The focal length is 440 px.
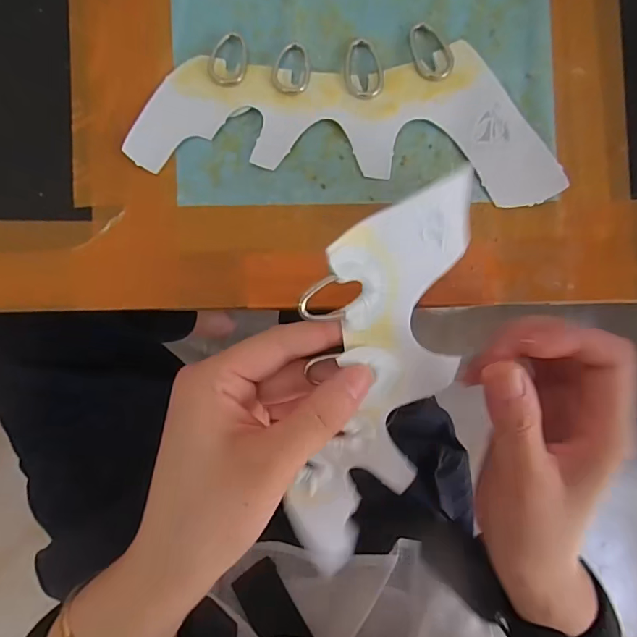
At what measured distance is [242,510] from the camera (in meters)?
0.17

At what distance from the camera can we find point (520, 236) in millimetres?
241

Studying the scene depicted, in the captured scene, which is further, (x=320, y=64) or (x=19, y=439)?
(x=19, y=439)

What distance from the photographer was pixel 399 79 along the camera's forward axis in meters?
0.23

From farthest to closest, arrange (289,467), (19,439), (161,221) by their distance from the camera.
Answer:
(19,439) > (161,221) > (289,467)

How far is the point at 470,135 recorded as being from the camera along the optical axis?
23.7 centimetres

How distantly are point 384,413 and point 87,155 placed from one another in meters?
0.19

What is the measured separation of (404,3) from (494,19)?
0.05 meters

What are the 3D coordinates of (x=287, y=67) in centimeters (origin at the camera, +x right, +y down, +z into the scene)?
(-1.6, -13.1, 23.2)

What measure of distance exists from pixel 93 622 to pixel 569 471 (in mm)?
211

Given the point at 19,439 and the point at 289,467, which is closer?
the point at 289,467

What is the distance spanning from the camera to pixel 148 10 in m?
0.23

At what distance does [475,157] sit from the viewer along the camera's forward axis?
237mm

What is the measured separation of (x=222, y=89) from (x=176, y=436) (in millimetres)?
173

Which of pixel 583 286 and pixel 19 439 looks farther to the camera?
pixel 19 439

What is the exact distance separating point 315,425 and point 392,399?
4.2 cm

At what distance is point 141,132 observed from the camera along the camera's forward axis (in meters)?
0.22

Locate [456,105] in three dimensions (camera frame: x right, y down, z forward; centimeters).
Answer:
(7.3, -11.3, 23.5)

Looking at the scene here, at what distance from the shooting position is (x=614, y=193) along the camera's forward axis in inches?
9.63

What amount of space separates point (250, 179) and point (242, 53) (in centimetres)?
6.4

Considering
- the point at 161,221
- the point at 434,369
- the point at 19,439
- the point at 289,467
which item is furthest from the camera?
the point at 19,439

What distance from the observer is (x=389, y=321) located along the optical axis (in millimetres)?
192

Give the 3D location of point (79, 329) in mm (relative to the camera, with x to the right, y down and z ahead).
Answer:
(-249, 12, 463)
